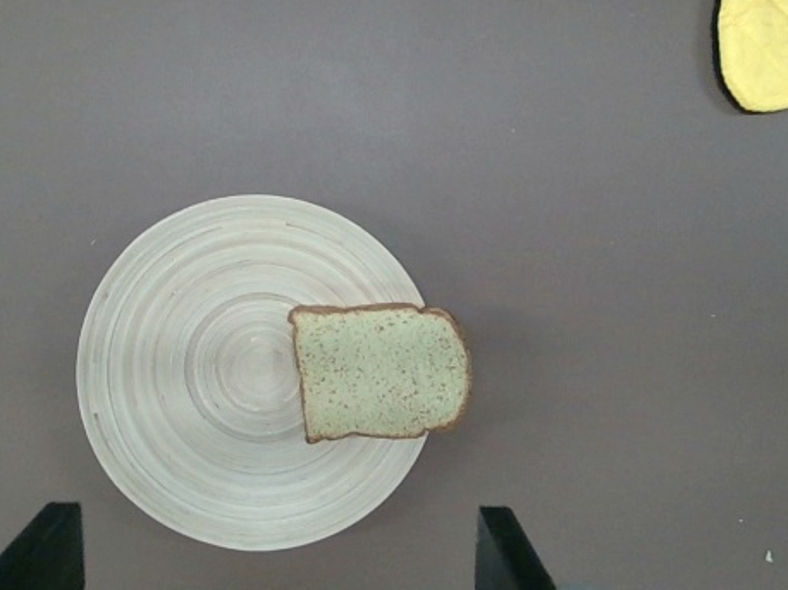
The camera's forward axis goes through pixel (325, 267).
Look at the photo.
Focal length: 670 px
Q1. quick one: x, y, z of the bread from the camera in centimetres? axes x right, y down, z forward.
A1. (4.9, 8.3, 53.7)

